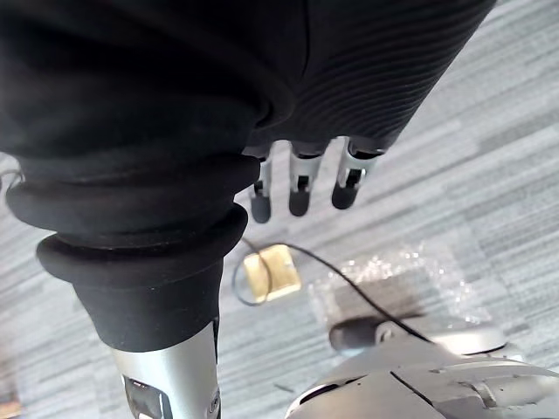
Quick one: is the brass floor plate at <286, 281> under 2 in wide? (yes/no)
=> No
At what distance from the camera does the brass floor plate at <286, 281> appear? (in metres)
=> Around 0.591 m
